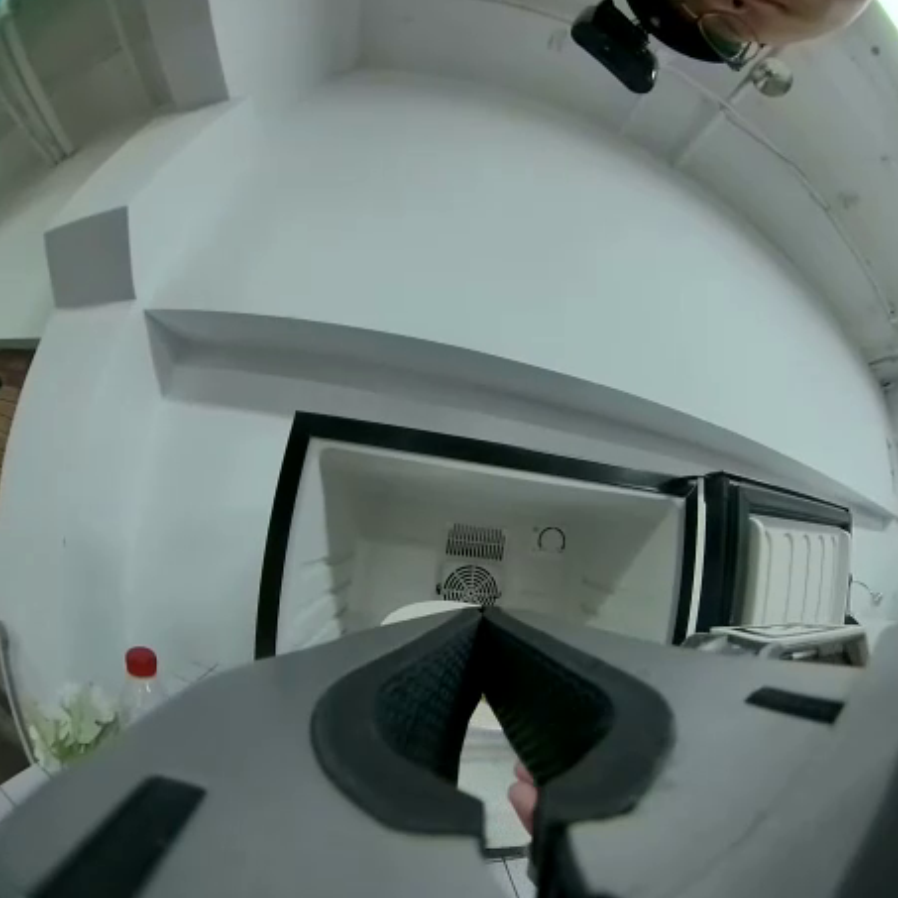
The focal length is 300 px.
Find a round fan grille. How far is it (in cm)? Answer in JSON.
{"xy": [466, 583], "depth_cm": 42.9}
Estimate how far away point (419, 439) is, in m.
0.255
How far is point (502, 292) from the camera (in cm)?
55.4
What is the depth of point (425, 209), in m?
0.554
